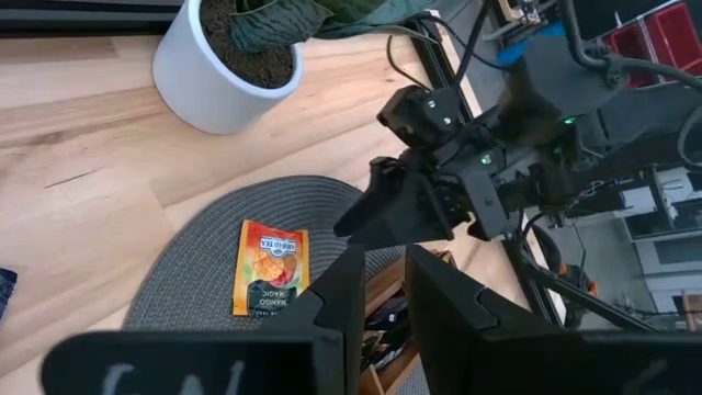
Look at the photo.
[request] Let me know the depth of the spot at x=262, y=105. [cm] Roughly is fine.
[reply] ~27 centimeters
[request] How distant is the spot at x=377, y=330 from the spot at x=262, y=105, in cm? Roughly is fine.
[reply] ~21 centimeters
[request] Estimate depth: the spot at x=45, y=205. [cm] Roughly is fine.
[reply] ~21 centimeters
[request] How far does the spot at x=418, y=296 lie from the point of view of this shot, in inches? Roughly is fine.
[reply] ~3 inches
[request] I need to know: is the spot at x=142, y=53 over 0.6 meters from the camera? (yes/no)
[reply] no
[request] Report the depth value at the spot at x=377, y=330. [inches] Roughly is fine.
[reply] ~12 inches
